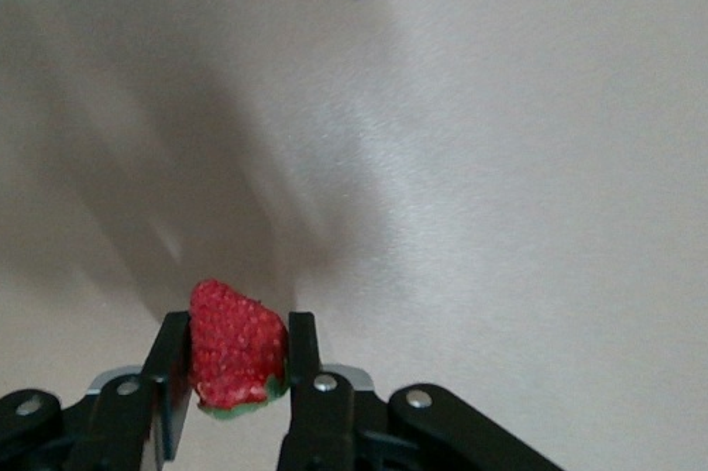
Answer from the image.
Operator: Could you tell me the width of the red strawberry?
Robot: 2.4cm.
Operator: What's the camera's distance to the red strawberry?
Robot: 13.7cm.
